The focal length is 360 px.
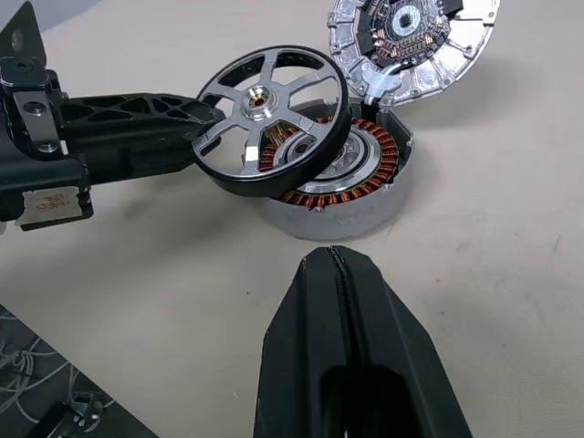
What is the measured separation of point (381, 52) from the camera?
0.674ft

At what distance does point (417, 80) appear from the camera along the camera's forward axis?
0.195 metres

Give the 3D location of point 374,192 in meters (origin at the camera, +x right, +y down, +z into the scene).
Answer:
(0.039, -0.014, 0.171)

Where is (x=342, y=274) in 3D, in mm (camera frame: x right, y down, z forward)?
(11, 12, 79)

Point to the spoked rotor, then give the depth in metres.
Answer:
(269,118), 0.174 metres

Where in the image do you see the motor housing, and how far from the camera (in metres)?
(352, 196), 0.174 metres

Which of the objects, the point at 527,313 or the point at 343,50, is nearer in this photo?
the point at 527,313

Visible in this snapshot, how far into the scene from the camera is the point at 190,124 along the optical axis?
17.2 cm

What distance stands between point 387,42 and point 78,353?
0.767ft

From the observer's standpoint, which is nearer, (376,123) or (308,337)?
(308,337)

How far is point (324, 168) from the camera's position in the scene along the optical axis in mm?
169

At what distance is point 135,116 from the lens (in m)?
0.162

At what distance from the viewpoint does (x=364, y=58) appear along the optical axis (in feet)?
0.688

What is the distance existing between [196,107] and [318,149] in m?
0.067

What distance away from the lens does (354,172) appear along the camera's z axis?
0.183m

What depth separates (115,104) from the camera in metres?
0.165

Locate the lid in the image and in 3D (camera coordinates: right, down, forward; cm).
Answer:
[415,41], at (6.7, -9.8, 19.5)

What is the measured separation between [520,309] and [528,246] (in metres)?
0.033

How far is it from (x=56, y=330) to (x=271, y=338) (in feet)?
0.568

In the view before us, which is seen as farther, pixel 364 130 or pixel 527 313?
pixel 364 130
